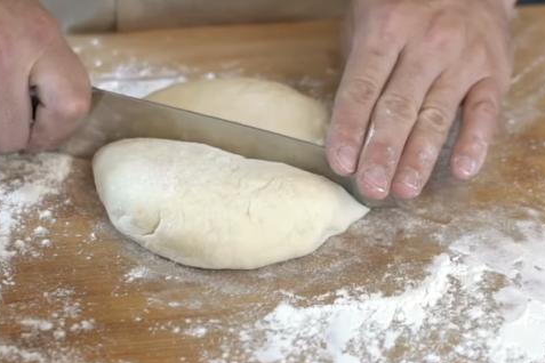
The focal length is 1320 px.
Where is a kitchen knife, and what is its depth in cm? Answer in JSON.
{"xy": [198, 129], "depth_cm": 78.8}
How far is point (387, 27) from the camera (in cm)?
80.8
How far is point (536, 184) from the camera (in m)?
0.806
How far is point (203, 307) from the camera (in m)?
0.719
